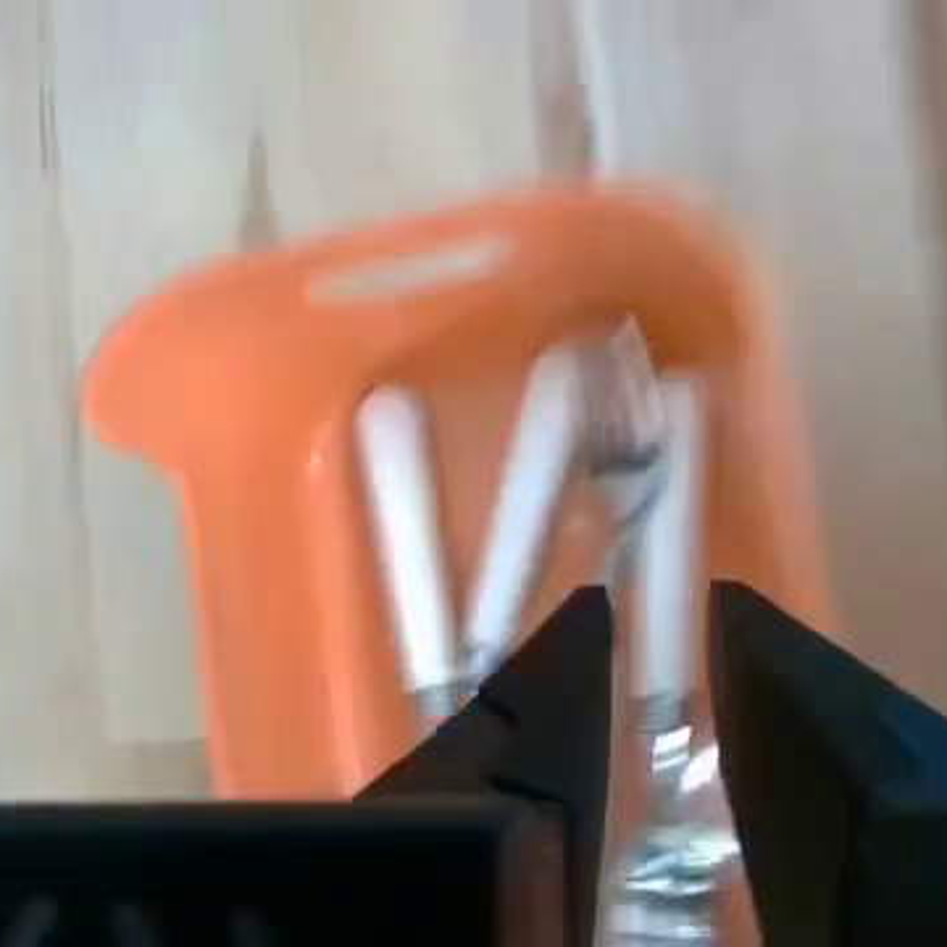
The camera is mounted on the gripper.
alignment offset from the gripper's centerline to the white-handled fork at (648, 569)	right 0.7 cm and down 4.8 cm
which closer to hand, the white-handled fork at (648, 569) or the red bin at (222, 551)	white-handled fork
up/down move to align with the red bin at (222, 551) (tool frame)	down 3.7 cm
